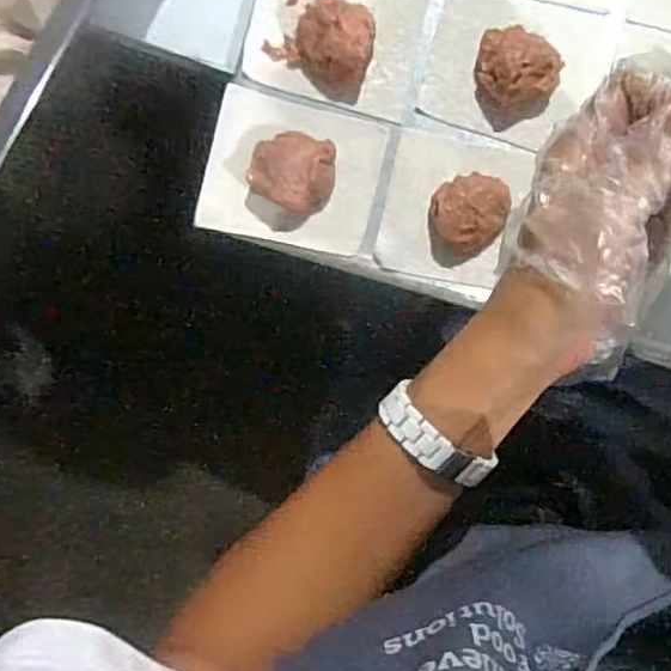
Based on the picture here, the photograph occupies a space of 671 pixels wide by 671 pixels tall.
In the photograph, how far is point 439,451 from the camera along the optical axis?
270 mm

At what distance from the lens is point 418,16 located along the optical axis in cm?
35.1

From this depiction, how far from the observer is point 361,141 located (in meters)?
0.357

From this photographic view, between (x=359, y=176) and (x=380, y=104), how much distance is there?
3.9 centimetres

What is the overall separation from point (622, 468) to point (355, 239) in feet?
0.607

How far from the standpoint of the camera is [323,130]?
359 millimetres

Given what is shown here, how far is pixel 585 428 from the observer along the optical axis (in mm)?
349

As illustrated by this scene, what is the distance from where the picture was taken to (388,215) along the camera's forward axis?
0.353 metres

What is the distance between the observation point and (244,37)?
366 millimetres

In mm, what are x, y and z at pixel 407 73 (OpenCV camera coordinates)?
(43, -135, 352)

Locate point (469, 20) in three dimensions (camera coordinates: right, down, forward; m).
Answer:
(0.074, -0.162, 0.345)

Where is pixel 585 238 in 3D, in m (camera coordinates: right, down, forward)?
(0.089, -0.034, 0.223)

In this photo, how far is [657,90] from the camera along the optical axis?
23.7cm

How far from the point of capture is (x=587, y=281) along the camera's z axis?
0.739 ft
